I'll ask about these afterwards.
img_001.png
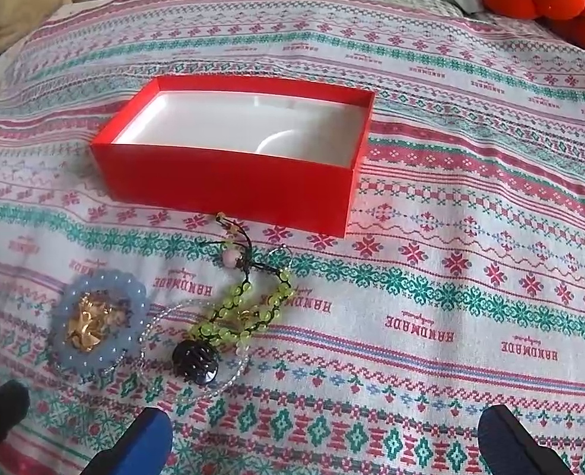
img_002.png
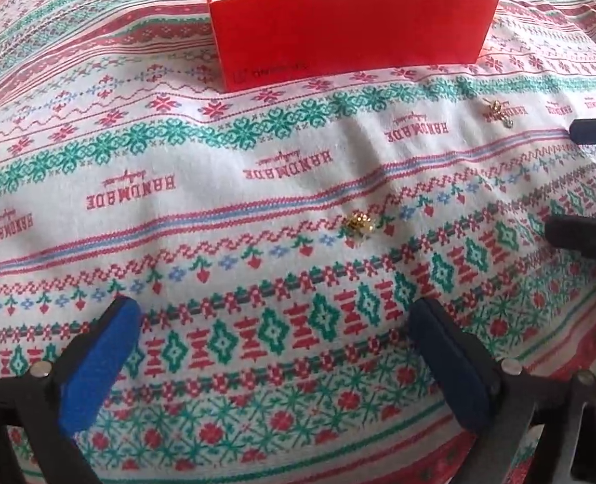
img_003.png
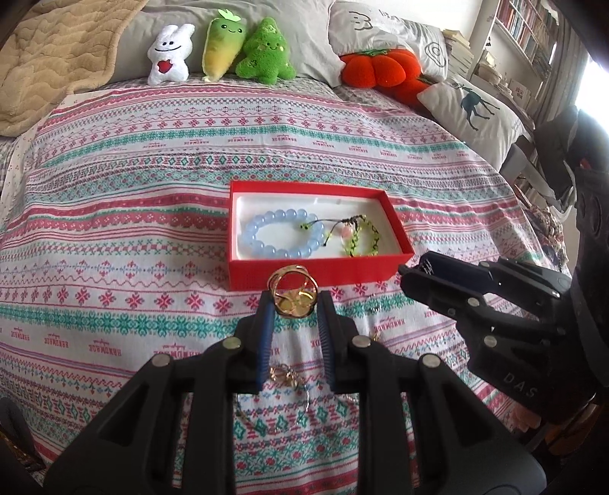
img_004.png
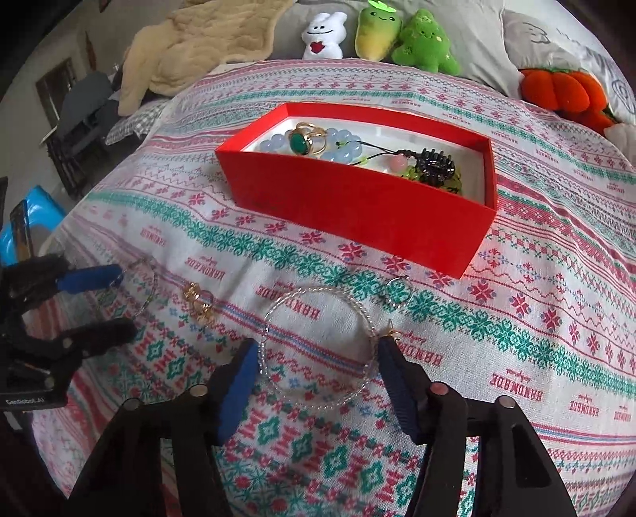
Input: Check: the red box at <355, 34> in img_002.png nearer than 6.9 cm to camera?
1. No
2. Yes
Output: 1
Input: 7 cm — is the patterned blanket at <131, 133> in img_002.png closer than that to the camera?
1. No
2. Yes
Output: 1
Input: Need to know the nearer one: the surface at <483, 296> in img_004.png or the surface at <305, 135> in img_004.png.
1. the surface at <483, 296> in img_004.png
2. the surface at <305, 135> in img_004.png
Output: 1
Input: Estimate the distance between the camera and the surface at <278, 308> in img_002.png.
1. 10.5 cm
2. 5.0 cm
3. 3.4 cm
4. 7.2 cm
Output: 1
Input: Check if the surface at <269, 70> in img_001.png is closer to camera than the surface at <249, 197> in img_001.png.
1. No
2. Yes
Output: 1
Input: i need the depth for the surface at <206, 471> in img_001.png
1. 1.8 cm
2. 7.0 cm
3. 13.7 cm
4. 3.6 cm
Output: 3
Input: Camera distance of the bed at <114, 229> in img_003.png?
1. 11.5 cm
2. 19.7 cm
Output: 2
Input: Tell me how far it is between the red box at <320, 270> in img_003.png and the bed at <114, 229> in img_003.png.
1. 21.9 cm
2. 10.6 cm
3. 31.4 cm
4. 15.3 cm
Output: 1
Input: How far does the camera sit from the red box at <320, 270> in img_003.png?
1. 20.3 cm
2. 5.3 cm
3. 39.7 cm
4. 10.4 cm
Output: 1
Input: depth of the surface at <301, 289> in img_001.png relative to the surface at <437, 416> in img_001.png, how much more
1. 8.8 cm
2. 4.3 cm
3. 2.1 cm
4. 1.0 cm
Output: 2
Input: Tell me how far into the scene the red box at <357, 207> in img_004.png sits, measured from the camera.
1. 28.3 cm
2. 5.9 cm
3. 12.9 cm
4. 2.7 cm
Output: 3
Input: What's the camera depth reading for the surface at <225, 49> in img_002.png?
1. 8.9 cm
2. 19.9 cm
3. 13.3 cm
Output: 3
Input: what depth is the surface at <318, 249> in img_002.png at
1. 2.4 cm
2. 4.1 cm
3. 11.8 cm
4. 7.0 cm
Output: 3
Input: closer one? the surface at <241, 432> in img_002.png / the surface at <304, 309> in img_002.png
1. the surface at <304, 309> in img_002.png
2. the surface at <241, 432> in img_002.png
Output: 2
